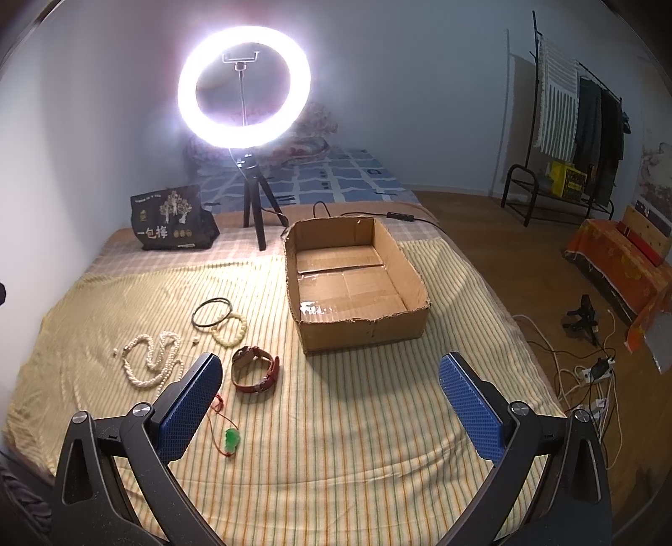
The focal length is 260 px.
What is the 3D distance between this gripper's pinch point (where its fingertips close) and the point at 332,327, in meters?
0.153

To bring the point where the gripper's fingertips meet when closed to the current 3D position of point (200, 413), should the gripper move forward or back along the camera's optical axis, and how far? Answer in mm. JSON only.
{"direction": "back", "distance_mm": 49}

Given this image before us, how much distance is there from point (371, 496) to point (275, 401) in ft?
0.493

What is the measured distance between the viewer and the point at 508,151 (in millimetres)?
1563

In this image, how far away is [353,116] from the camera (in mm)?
1467

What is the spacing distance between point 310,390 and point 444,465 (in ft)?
0.576

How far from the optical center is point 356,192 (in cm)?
82.8

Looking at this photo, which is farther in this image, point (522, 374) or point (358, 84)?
point (358, 84)

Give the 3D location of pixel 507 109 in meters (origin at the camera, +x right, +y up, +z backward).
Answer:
(1.397, 1.336, -1.343)

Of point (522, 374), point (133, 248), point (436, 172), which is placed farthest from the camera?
point (436, 172)

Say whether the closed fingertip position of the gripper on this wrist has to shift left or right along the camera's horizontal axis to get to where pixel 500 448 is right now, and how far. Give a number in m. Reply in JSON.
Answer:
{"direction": "right", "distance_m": 0.049}

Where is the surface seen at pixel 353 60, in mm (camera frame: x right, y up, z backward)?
(146, 1401, -1214)

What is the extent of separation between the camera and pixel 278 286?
426 millimetres

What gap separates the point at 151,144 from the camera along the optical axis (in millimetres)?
772

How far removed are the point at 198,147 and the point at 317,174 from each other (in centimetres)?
63.4

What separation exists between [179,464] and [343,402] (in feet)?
0.677

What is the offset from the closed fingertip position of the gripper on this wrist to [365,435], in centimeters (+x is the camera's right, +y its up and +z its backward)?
(3.5, -12.7, -10.4)

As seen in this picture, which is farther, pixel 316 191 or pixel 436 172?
pixel 436 172

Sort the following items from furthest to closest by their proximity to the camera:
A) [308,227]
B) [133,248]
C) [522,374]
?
[133,248] > [308,227] > [522,374]

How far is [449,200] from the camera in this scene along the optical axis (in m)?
1.670

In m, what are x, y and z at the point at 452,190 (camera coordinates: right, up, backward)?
(0.976, 0.710, -1.816)

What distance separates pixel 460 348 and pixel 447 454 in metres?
0.152

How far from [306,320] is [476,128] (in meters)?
2.004

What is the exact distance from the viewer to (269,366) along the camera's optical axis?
12.03 inches

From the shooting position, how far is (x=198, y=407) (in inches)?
3.16

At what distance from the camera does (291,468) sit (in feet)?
0.674
